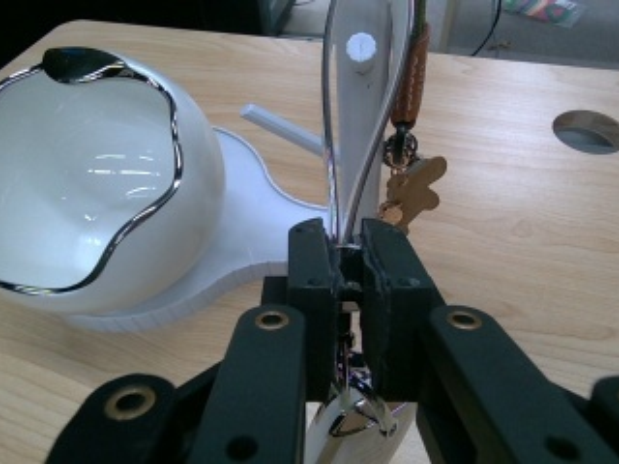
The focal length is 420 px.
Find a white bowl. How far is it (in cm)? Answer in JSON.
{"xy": [80, 190], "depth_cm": 25.4}
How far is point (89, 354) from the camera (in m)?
0.233
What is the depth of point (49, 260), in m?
0.238
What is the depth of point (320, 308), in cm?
7.9
